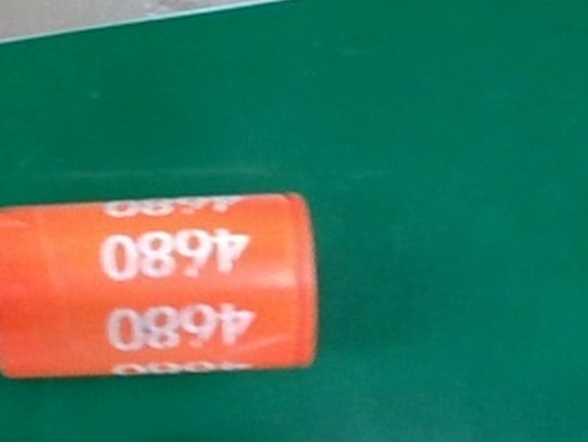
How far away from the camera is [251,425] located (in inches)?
9.67

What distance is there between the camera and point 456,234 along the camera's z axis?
0.248 metres

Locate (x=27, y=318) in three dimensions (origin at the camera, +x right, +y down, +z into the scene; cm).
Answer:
(-6.8, 2.5, 20.7)

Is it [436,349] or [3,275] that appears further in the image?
[436,349]

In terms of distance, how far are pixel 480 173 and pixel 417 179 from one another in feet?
0.058

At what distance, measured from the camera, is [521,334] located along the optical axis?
25.3cm

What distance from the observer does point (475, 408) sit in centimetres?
25.3

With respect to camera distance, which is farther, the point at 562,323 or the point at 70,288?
the point at 562,323

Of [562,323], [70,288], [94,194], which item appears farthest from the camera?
[562,323]

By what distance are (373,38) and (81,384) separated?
0.420 feet

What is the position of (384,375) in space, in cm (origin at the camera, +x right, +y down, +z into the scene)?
(2.5, 4.5, 24.9)

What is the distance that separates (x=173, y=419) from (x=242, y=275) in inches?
2.33

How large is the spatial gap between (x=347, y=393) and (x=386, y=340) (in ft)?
0.062

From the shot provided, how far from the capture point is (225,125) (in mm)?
236

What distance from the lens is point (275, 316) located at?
8.39 inches

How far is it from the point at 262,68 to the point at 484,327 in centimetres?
9.7

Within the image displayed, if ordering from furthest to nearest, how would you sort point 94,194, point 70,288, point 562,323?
point 562,323
point 94,194
point 70,288

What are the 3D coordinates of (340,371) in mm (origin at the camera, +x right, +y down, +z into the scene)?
(13, 43, 248)

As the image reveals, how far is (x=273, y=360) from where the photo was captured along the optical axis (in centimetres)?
22.2

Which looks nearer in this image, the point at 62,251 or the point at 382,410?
the point at 62,251

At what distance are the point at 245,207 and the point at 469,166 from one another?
67 mm

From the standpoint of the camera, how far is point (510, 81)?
0.246 m

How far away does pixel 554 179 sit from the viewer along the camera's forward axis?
250mm
